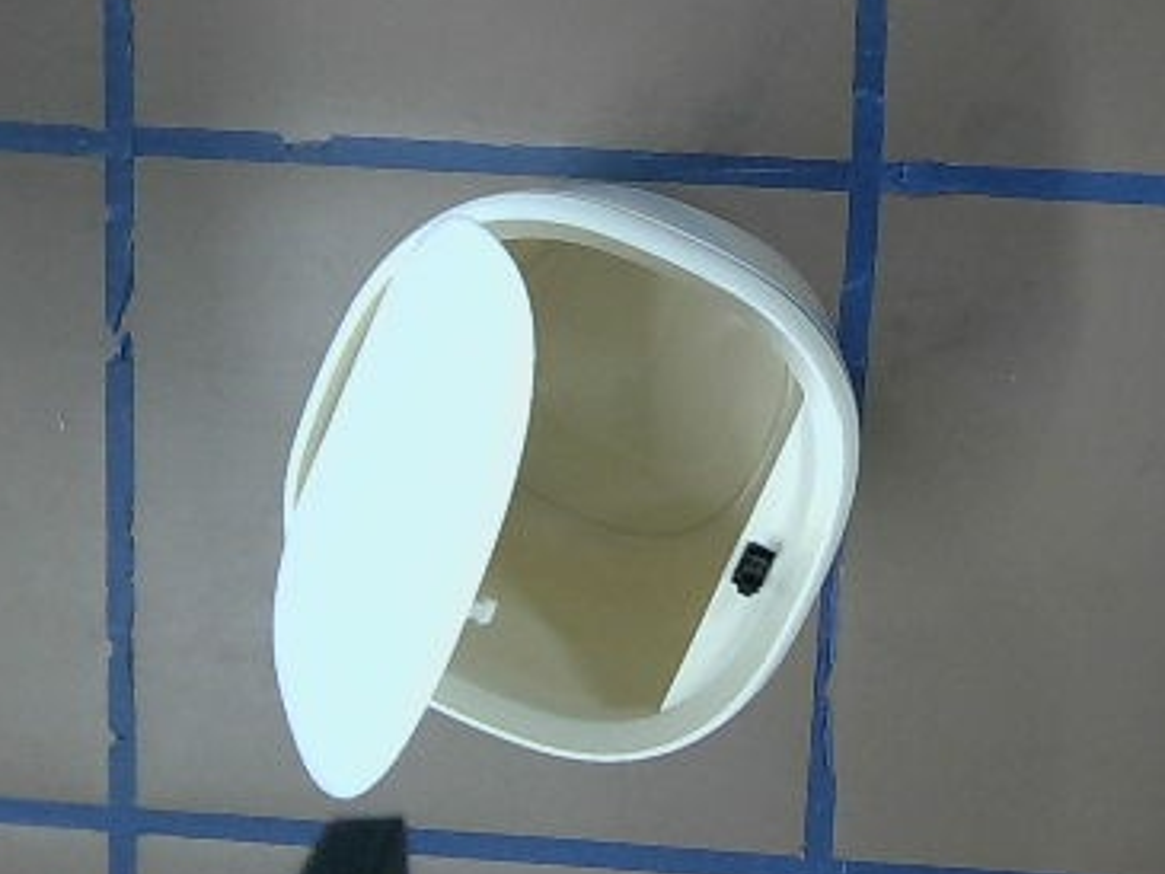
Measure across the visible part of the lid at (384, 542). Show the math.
Actual size ~ 12.1 cm
Edge pixels: (320, 784), (470, 220)
Size in pixels = sqrt((470 - 320)**2 + (784 - 220)**2) = 584 px
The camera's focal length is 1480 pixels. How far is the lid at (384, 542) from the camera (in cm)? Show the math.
Depth = focal length * actual size / size in pixels = 1480 * 12.1 / 584 = 30.7 cm
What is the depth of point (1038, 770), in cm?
49.9
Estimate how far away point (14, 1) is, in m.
0.48
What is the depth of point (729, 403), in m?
0.48
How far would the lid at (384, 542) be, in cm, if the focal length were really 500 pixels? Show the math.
Depth = focal length * actual size / size in pixels = 500 * 12.1 / 584 = 10.4 cm
